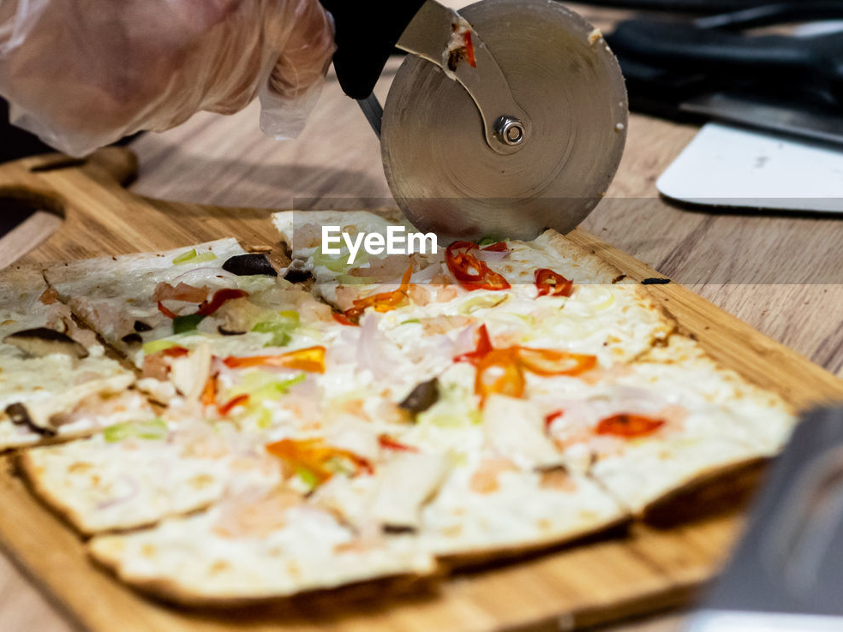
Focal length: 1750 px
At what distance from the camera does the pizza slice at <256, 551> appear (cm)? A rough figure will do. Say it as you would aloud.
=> sixty-one centimetres
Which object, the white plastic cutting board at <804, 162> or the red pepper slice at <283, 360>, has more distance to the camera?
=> the white plastic cutting board
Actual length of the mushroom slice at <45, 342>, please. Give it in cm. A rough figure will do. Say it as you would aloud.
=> three centimetres
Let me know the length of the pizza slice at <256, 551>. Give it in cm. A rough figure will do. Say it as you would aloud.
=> twelve centimetres
